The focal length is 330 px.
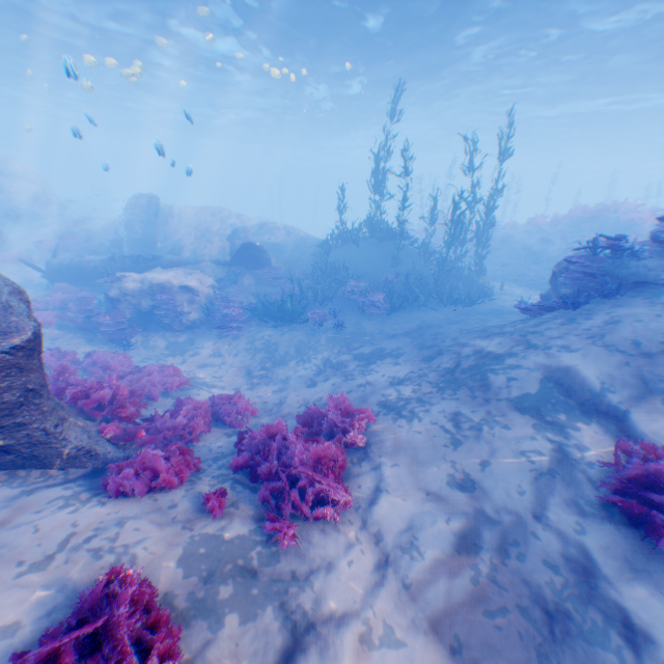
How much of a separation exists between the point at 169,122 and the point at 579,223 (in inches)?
1856

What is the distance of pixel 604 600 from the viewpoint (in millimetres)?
3283

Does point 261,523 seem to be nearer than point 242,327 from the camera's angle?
Yes

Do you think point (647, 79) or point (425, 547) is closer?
point (425, 547)

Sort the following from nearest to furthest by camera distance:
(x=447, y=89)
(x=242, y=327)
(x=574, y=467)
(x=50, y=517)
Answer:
(x=50, y=517) < (x=574, y=467) < (x=242, y=327) < (x=447, y=89)

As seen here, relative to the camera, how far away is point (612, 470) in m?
4.38

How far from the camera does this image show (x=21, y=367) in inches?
176

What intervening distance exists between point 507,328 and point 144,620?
8.88 metres

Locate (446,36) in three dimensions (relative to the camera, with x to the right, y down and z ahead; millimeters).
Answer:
(6340, -16323, 18359)

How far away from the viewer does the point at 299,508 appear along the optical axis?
4.42 metres

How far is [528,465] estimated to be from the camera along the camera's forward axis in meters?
4.70

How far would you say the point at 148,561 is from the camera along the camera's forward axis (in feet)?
10.9

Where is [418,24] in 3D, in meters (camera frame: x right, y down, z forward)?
(4.50, -15.98, 17.25)

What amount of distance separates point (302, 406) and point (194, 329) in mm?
7729

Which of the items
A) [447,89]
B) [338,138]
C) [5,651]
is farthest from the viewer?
[338,138]

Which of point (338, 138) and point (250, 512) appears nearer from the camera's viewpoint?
point (250, 512)

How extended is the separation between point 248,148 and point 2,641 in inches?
2748

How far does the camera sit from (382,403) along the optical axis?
752cm

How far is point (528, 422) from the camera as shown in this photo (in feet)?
17.6

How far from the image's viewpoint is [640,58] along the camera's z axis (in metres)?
19.8

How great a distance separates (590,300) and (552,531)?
6.11 meters

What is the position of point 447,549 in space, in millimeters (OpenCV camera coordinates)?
(1403, 2637, 4027)

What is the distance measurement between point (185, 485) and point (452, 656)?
372 cm
